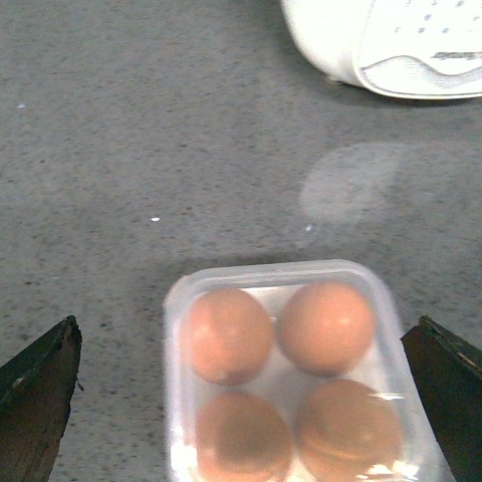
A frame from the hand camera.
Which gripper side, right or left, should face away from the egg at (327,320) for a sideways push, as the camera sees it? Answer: left
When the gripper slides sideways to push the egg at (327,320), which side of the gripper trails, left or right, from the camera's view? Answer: left
